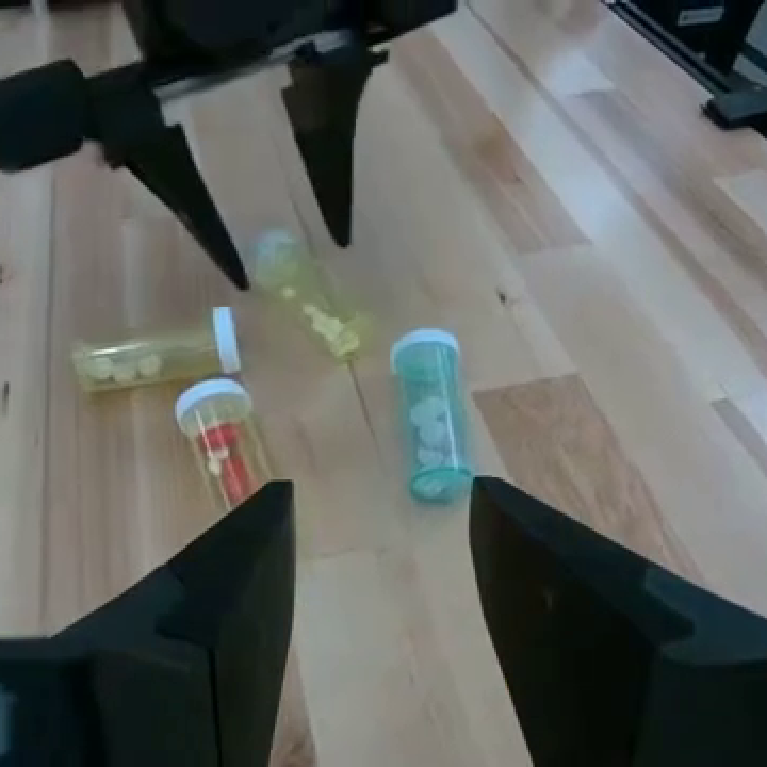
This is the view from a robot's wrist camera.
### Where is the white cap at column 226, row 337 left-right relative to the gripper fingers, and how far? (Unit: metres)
0.049 m left

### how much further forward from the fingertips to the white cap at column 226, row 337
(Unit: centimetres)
~15.6 cm

